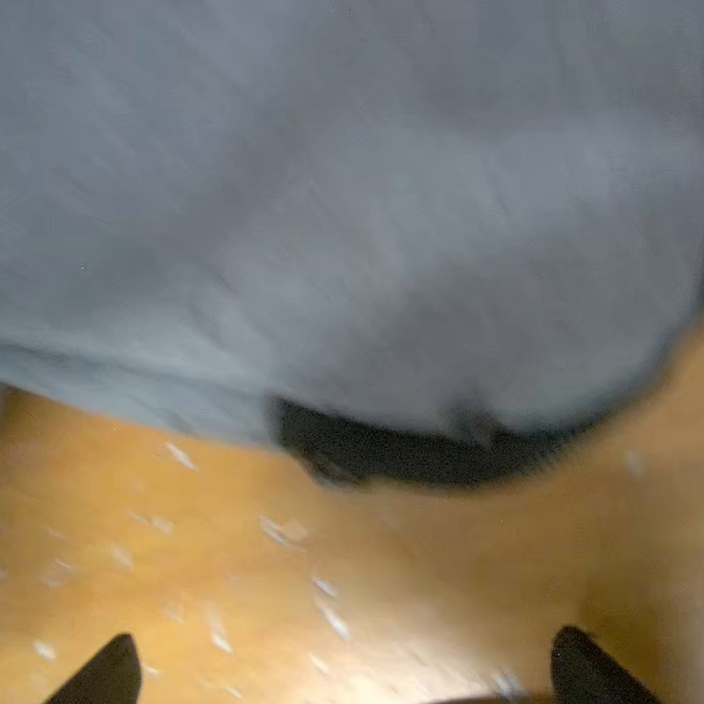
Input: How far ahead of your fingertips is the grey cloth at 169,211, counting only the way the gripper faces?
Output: 3.1in
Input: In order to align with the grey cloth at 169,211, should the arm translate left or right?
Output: Left
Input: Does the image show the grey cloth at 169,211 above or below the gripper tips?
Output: Above
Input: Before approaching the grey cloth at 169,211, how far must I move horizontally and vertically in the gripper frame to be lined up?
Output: Left 1.9in and up 3.0in
